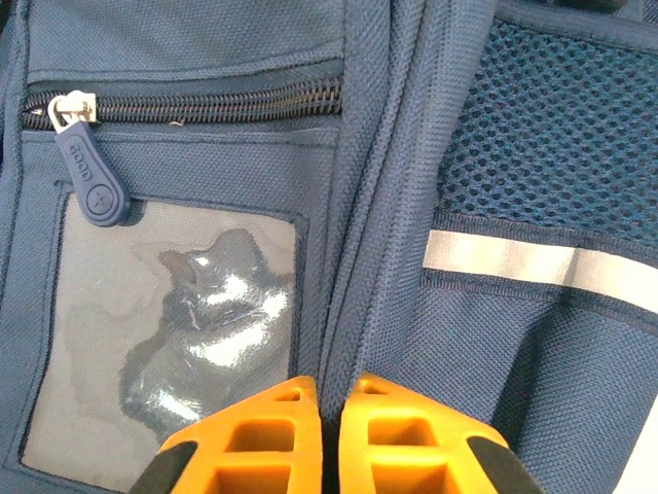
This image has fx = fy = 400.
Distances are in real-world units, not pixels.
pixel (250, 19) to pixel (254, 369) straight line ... 11 centimetres
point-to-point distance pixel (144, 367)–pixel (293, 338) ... 6 centimetres
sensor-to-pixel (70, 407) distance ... 15 centimetres
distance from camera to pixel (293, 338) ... 12 centimetres
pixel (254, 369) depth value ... 12 centimetres
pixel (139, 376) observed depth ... 14 centimetres
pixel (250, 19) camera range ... 12 centimetres
